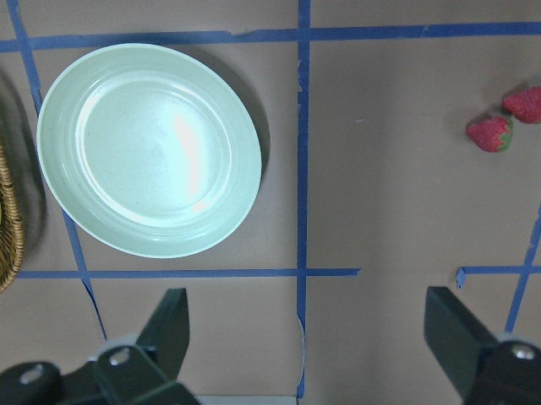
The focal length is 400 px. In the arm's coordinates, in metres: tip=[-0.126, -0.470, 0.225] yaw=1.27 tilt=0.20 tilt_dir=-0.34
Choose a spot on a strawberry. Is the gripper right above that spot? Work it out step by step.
Strawberry: at (491, 134)
Spot straight below the gripper: (295, 147)
Error right in the picture ≈ 0.164 m
Error up in the picture ≈ 0.015 m
Picture right, in the arm's axes = (cos(yaw), sin(yaw)) = (cos(1.27), sin(1.27)) = (0.296, 0.955)
Picture up, in the arm's axes = (-sin(yaw), cos(yaw)) = (-0.955, 0.296)
Move = error right × picture right + error up × picture up = 0.164 × (0.296, 0.955) + 0.015 × (-0.955, 0.296) = (0.034, 0.161) m
Target = tip + move = (-0.126, -0.470) + (0.034, 0.161) = (-0.092, -0.309) m
Length of the move = √(0.034² + 0.161²) = 0.165 m
Lined up (within 0.02 m)? 0.165 ≥ 0.02, so no
